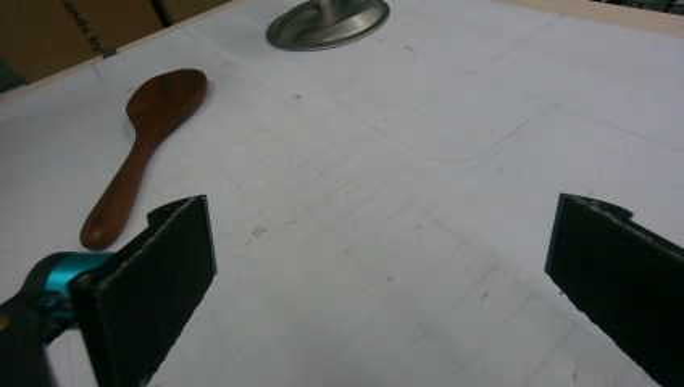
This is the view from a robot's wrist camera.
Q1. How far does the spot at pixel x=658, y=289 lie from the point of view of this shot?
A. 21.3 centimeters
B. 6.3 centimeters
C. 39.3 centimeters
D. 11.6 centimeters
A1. B

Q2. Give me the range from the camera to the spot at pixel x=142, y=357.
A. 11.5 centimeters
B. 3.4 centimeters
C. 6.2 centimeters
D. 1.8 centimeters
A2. C

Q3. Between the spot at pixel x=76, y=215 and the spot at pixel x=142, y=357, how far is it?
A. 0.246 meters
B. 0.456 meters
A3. A

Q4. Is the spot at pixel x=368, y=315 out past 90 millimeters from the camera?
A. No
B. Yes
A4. B

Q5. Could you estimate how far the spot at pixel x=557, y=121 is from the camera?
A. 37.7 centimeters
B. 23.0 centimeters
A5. B

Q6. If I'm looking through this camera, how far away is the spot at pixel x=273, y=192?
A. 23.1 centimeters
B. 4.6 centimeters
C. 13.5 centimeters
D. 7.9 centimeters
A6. A

